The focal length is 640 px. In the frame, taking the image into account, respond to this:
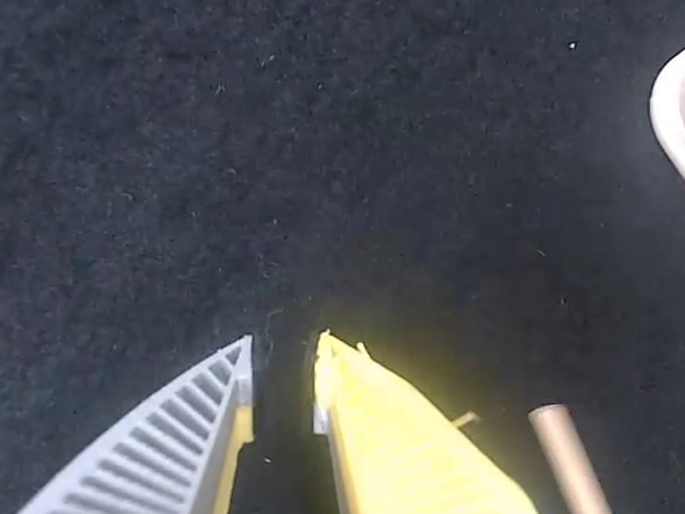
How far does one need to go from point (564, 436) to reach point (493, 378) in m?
0.025

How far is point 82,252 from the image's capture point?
5.79 inches

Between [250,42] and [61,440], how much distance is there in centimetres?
10.5

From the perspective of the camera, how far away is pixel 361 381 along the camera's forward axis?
0.393 ft

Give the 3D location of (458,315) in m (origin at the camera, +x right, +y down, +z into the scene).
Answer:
(0.030, 0.015, 0.168)

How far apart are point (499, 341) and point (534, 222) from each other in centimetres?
3.4

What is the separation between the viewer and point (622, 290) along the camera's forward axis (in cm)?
18.1

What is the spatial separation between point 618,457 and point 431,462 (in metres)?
0.103

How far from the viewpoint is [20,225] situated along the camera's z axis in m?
0.144

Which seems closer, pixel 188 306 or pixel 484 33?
pixel 188 306

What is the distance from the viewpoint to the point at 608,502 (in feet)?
0.568

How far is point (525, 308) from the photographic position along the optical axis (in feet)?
0.568

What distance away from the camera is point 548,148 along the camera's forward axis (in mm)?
179

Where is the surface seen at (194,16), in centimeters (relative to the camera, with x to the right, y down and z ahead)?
(-3.7, -5.9, 15.8)

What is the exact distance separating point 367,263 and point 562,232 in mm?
57

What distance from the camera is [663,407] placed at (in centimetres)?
18.0

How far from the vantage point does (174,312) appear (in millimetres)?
151

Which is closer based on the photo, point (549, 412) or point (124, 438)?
point (124, 438)

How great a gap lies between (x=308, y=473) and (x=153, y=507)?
0.243 ft

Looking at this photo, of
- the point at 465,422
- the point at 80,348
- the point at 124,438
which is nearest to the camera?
the point at 124,438

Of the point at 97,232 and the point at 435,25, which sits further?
the point at 435,25

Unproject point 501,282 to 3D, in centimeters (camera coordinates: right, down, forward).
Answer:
(4.3, 0.7, 17.2)

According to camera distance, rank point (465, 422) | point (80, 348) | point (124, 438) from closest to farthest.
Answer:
point (124, 438), point (80, 348), point (465, 422)
